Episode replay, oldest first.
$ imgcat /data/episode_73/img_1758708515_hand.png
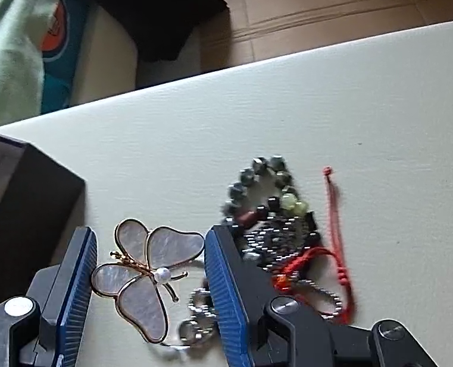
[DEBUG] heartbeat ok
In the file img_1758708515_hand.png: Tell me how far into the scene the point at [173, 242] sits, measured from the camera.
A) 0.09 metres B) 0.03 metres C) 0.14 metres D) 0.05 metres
C)
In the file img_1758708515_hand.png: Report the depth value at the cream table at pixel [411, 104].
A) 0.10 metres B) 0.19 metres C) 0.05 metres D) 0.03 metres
B)
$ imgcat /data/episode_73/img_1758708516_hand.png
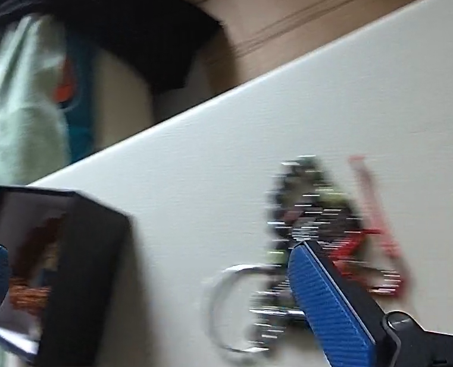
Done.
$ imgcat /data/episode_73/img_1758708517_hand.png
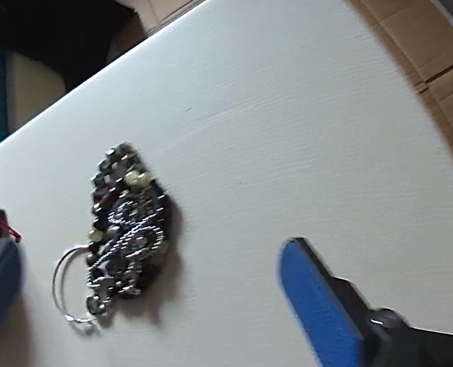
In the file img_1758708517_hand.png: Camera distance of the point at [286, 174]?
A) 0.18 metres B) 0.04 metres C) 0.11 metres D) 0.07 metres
A)
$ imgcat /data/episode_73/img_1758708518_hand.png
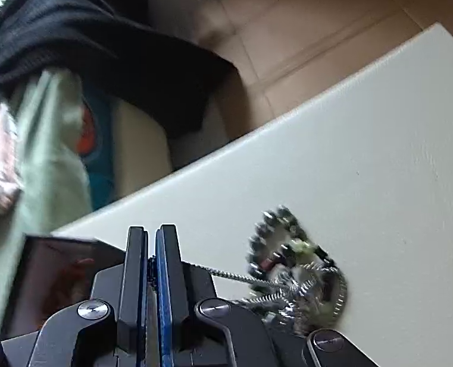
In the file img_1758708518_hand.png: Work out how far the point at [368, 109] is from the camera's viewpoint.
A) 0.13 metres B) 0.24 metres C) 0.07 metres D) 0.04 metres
B)
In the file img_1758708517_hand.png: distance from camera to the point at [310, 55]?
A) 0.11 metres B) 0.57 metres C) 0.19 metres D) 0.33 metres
C)
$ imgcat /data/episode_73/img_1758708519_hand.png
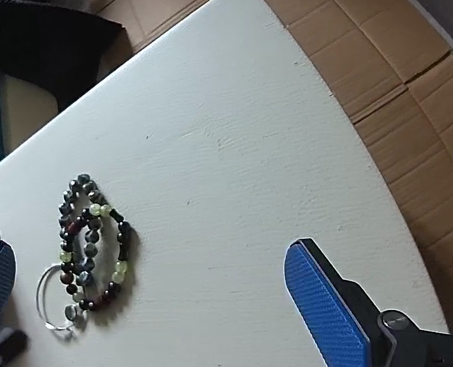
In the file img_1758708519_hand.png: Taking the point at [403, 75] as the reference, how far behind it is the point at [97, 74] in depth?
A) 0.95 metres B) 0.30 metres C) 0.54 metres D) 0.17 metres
B)
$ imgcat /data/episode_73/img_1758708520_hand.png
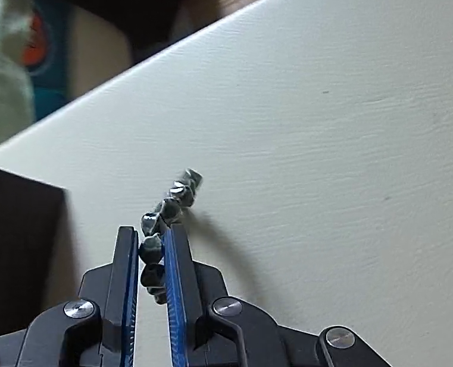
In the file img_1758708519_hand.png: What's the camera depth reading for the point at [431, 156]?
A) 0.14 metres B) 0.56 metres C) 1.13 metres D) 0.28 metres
B)
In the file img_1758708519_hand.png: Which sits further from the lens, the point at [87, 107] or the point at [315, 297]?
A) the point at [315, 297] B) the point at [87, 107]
B)
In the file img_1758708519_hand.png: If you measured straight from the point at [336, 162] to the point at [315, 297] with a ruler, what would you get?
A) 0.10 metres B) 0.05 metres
A)
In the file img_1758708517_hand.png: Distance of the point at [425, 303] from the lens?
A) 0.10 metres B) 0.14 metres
B)
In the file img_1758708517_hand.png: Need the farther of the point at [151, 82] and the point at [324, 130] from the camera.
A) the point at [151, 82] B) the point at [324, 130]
A)
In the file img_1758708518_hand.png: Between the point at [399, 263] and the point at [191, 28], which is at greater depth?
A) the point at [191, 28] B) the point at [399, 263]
A)
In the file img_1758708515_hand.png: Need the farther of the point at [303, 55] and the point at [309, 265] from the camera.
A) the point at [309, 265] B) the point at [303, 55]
B)
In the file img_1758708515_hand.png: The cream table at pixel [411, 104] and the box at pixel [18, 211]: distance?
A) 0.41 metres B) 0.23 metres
B)
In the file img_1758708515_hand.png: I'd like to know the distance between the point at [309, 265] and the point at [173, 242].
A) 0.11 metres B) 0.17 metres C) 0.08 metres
C)
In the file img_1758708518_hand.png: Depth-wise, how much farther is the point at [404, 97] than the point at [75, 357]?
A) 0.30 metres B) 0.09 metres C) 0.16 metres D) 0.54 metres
C)
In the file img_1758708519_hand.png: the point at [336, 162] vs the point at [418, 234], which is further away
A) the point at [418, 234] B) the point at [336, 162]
A)
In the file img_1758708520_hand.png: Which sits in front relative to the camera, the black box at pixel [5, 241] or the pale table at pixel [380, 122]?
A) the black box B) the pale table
B)
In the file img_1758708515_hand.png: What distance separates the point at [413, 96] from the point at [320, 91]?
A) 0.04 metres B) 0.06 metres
B)
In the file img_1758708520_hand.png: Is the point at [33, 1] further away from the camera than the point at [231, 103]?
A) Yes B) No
A)
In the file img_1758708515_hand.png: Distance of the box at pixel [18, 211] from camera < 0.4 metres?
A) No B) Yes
B)
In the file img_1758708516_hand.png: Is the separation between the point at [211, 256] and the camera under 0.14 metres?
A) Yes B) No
B)
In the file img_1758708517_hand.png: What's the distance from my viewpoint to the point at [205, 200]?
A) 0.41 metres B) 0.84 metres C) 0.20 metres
C)
